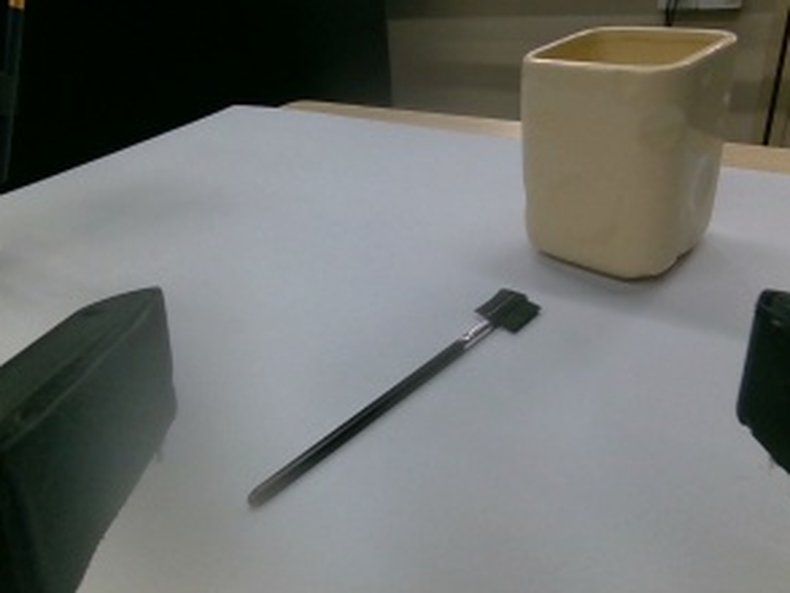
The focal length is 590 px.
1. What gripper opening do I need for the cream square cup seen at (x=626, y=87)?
9.5 centimetres.
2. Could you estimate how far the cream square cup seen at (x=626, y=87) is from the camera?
25.0 centimetres.
